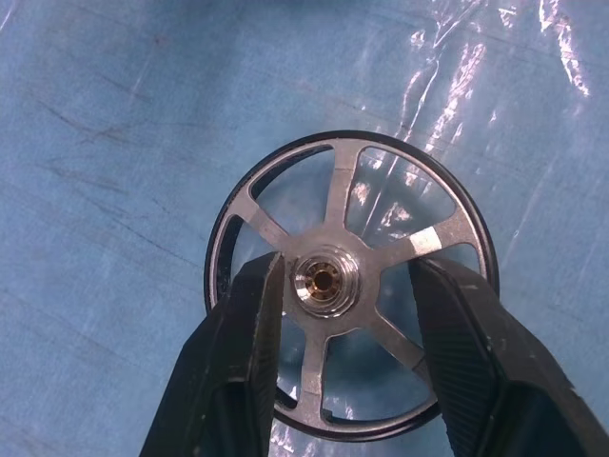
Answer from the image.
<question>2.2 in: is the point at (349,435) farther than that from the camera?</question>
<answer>Yes.</answer>
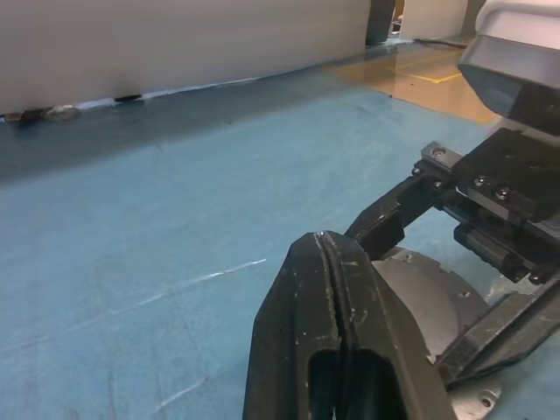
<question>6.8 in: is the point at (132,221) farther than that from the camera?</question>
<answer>Yes.</answer>
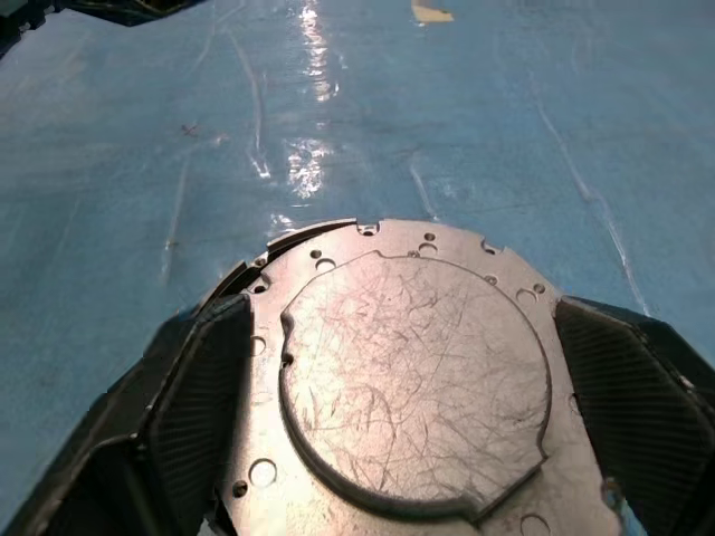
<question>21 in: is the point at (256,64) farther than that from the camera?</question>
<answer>No.</answer>
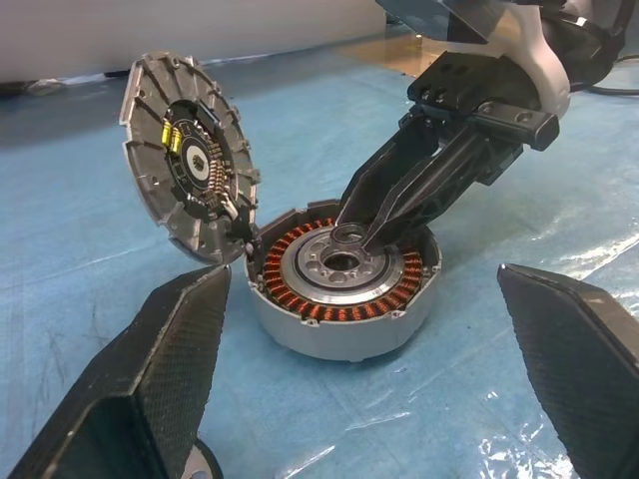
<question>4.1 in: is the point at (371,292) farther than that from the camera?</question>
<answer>Yes.</answer>
